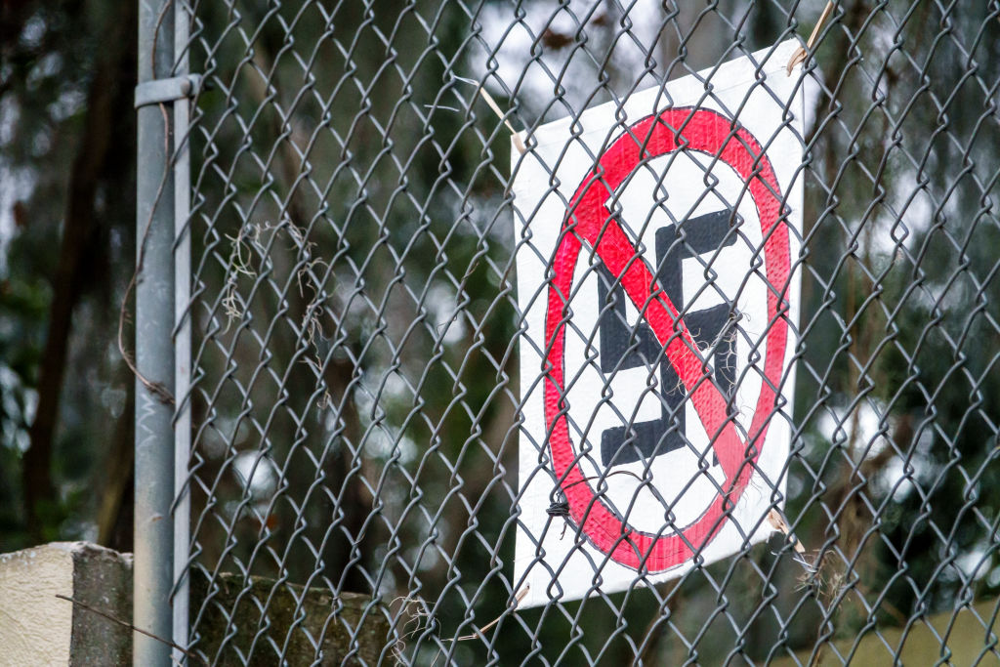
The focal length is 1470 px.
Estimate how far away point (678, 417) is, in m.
1.542
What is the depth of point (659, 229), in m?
1.576
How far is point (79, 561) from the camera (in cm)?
176.8
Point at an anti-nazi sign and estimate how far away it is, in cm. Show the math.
Position in the image: (658, 330)
Edge pixels: (614, 590), (694, 78)
Span in the image = √((694 - 614)² + (590 - 78)²) = 518 px
Actual span ≈ 55.0 cm
Depth = focal length × actual span / span in the image = 1470 × 55.0 / 518 = 156.1 cm
